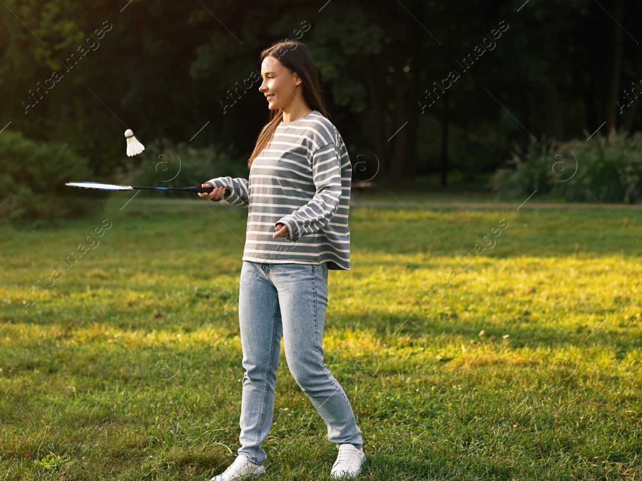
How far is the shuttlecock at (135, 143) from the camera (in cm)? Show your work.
Edge pixels: (130, 129), (130, 156)
True span ≈ 11.9 cm
Span in the image = 156 − 129 = 27 px
Focal length ≈ 710 px
Distance from the camera = focal length × true span ÷ span in the image = 710 × 11.9 ÷ 27 = 312.9 cm
